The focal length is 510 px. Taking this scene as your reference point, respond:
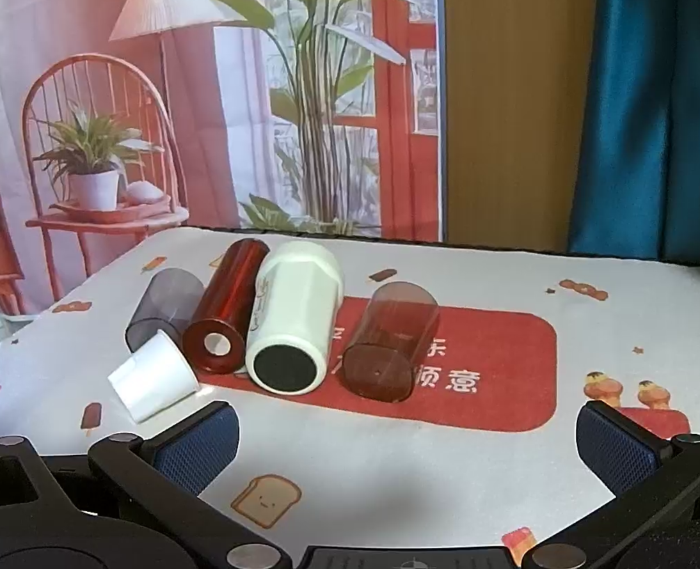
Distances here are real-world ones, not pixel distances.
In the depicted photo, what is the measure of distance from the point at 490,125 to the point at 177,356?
55.2 cm

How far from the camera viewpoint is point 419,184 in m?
0.89

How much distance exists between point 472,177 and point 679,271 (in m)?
0.36

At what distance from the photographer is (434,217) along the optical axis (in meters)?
0.91

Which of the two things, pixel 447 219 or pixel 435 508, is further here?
pixel 447 219

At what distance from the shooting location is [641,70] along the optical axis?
47.4 cm

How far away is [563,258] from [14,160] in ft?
3.76

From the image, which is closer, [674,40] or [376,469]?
[376,469]

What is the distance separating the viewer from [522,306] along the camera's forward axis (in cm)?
53.8

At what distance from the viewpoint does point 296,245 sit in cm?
51.1

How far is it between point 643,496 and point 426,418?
354mm

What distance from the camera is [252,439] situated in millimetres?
404

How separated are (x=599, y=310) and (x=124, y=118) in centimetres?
89.3

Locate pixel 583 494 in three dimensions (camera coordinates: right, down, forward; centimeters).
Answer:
(16.0, 14.9, 31.7)

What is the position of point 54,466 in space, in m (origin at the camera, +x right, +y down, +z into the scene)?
(-0.056, 0.033, 0.081)

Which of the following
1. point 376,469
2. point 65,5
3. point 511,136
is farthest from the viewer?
point 65,5

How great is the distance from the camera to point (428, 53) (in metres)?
0.78

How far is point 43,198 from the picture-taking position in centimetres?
103.7

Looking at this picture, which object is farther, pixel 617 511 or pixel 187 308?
pixel 187 308

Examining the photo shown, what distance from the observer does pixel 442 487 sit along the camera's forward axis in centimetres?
34.5

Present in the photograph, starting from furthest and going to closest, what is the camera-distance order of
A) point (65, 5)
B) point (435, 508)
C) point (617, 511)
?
point (65, 5) > point (435, 508) > point (617, 511)

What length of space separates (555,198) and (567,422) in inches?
15.03

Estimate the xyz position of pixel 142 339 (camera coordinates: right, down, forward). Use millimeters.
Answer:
(-199, 52, 470)
